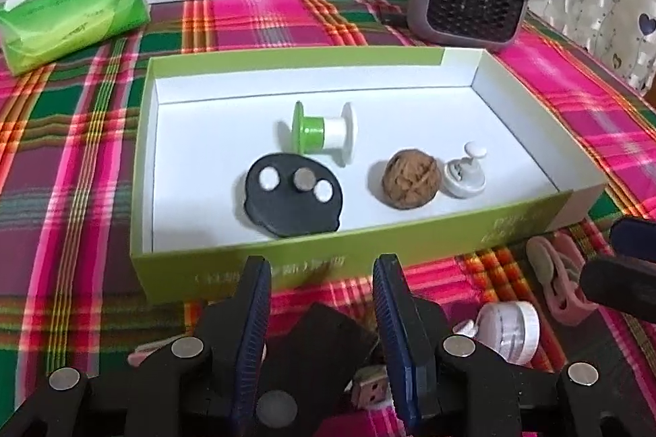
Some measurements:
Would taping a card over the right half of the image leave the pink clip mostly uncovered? no
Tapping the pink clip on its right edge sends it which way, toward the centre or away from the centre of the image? toward the centre
